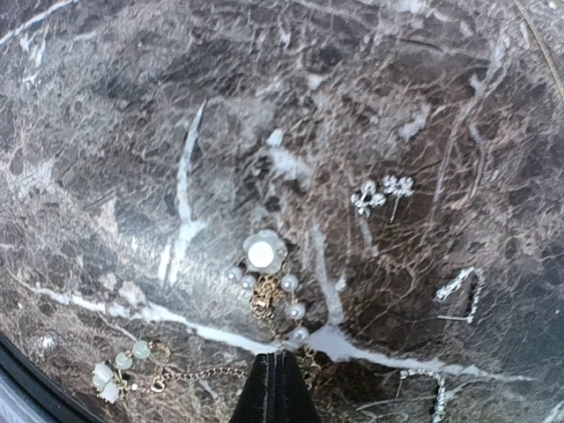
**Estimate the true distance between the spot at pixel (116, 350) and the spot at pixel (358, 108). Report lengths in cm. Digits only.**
14.9

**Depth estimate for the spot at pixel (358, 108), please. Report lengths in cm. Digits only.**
9.6

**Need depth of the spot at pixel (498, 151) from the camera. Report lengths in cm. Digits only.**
8.7

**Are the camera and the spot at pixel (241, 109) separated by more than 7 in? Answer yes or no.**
No

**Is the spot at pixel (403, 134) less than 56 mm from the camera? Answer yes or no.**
No

